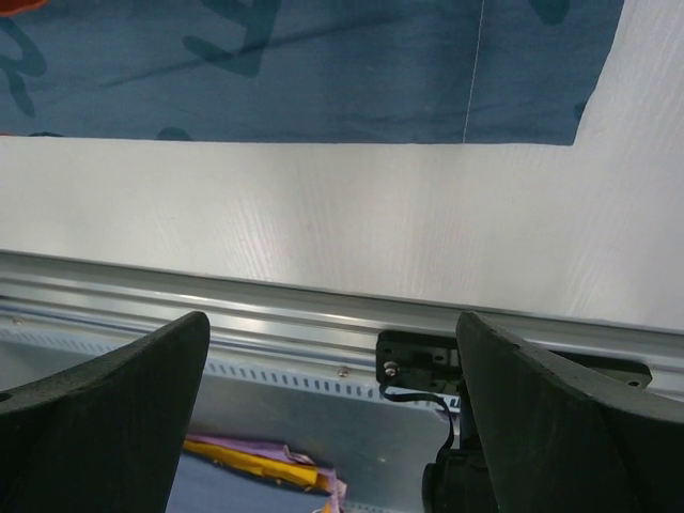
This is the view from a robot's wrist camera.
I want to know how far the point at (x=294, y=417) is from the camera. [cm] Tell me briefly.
The camera is 47.8 cm from the point at (x=294, y=417).
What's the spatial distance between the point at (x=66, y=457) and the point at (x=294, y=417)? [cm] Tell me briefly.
Somewhere around 43.2 cm.
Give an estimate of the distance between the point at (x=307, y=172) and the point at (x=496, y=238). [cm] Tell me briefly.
11.9 cm or so.
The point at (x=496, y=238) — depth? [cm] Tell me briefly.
Approximately 24.9 cm.
